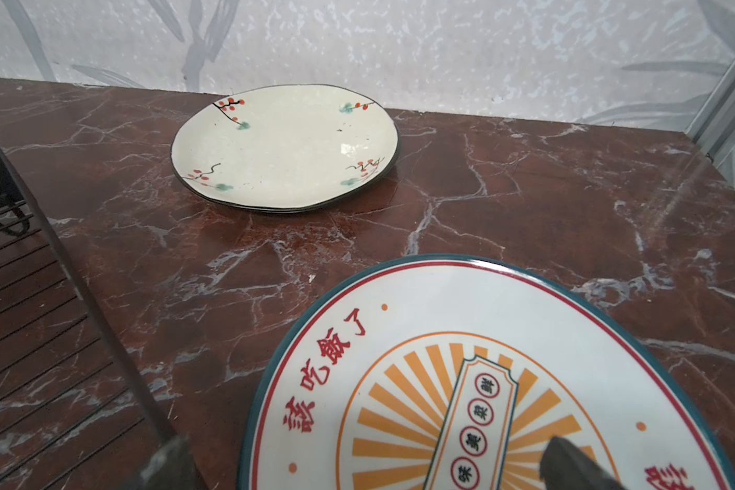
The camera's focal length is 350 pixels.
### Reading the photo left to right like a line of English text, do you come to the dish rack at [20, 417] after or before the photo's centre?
Before.

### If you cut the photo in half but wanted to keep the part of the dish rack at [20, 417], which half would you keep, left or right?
Left.

